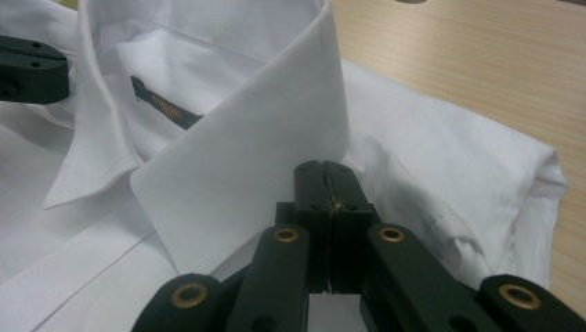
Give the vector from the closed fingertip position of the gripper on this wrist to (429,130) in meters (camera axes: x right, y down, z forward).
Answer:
(0.061, -0.025, 0.041)

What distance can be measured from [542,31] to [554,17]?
0.146ft

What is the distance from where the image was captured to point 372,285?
0.217ft

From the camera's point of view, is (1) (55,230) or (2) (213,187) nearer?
(2) (213,187)

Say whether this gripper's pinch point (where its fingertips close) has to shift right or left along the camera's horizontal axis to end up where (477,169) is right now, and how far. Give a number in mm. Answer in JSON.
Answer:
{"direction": "right", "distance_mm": 68}

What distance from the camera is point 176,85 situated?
0.518 ft

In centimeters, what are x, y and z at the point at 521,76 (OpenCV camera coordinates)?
(18.5, -7.2, 24.1)

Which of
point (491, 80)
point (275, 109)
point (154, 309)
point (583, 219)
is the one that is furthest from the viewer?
point (491, 80)

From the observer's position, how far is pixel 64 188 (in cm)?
10.2

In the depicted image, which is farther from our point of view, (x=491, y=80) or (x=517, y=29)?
(x=517, y=29)

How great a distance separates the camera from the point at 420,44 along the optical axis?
10.52 inches

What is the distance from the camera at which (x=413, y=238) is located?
0.067 metres

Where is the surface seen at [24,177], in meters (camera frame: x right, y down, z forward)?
(-0.149, 0.006, 0.166)

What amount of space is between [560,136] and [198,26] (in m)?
0.236

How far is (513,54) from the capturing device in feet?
0.861

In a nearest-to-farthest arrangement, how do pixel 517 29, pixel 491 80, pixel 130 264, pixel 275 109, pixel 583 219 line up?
pixel 275 109, pixel 130 264, pixel 583 219, pixel 491 80, pixel 517 29

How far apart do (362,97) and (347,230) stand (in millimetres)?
134

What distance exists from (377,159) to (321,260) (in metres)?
0.067

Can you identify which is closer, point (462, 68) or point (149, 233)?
point (149, 233)

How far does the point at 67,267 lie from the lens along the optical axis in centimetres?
11.7

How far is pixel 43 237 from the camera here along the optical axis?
0.133 meters

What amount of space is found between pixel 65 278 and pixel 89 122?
0.061m

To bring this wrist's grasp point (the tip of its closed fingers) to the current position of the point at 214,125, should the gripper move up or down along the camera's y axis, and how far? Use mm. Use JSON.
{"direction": "up", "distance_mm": 19}

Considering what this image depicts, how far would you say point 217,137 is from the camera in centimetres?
9.3

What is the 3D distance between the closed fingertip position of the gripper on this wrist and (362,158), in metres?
0.035

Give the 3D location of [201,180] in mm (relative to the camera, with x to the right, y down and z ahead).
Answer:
(-30, 5, 97)

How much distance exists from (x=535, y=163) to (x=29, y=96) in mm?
229
